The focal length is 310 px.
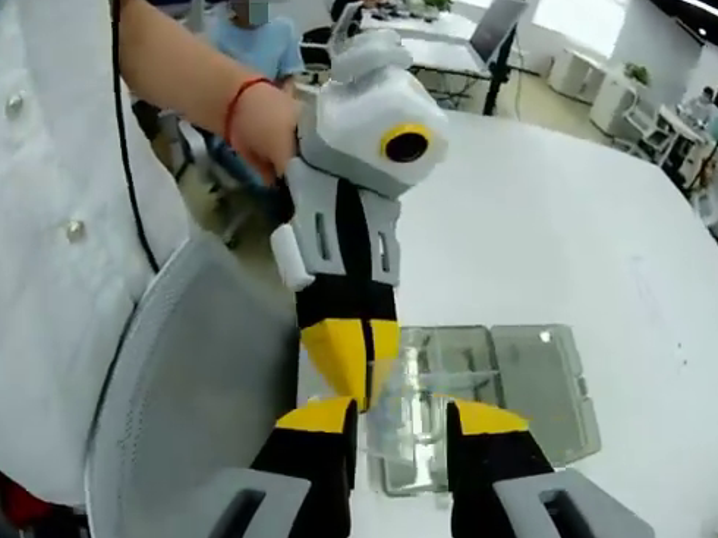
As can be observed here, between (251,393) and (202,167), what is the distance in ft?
3.360

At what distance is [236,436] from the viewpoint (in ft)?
0.783

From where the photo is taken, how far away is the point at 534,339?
0.984 ft

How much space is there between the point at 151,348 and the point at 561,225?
589 millimetres

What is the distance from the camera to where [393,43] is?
13.0 cm

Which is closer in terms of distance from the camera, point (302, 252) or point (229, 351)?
point (302, 252)

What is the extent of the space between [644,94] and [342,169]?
378.3cm

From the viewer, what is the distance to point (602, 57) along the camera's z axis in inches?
111.73

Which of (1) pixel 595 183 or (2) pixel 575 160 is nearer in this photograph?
(1) pixel 595 183

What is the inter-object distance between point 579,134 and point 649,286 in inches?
118.75

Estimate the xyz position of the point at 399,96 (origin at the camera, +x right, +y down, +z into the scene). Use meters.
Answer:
(0.016, -0.079, 0.126)

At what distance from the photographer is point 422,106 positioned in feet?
0.433

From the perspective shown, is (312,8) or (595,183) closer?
(595,183)

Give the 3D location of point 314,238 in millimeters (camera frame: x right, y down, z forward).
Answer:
(-22, -15, 147)

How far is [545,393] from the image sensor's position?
0.265 metres

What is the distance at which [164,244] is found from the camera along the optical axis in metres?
0.216

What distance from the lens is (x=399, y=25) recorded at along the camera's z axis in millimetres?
1625

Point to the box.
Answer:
(519, 411)
